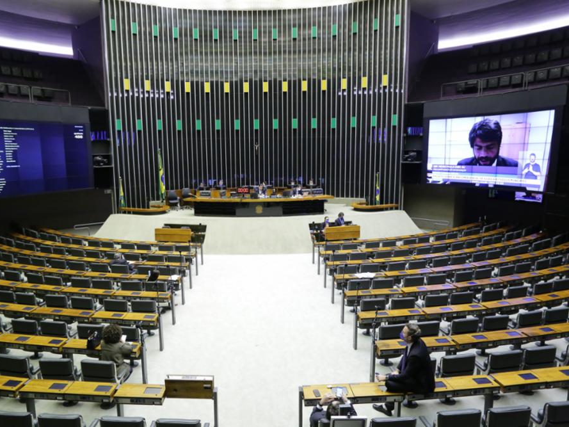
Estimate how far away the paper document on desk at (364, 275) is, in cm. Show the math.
Edge pixels: (354, 275), (375, 275)
True size ≈ 35.5 cm
Size in the image = 375 - 354 = 21 px
Focal length ≈ 400 px
Distance from the camera = focal length · true size / size in the image = 400 · 35.5 / 21 = 676.2 cm
